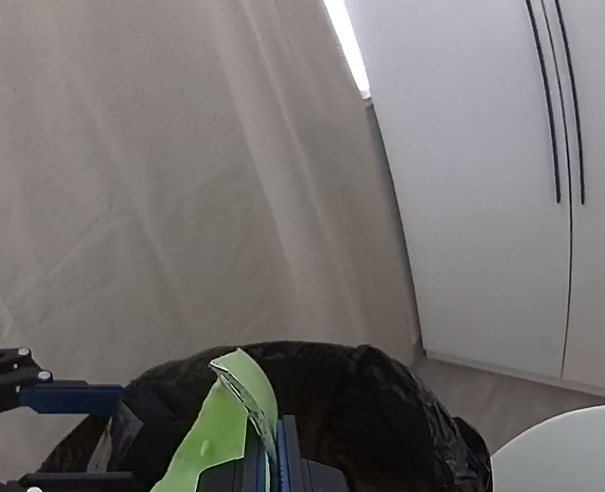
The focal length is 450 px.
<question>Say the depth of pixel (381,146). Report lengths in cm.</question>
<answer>123.5</answer>
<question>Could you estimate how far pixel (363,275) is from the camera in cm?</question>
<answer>117.6</answer>
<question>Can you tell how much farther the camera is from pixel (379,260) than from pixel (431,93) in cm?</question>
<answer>19.9</answer>
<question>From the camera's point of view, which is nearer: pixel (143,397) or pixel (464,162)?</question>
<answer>pixel (143,397)</answer>
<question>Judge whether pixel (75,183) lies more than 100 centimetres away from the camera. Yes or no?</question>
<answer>No</answer>
